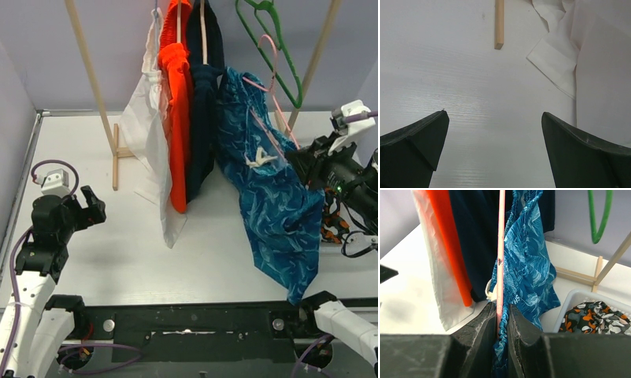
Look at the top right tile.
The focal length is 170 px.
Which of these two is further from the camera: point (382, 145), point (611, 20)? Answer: Point (611, 20).
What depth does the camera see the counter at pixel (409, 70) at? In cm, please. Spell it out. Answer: Twenty-seven centimetres.
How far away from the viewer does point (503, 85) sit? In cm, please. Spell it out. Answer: Thirty-two centimetres.
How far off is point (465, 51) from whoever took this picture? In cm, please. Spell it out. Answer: Thirty-one centimetres.
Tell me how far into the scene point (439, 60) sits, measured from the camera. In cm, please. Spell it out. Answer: Twenty-nine centimetres.
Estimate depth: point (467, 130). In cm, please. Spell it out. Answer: Twenty-eight centimetres.
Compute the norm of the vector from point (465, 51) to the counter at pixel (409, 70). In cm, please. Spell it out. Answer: Ten centimetres.
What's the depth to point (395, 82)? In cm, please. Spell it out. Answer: Twenty-six centimetres.
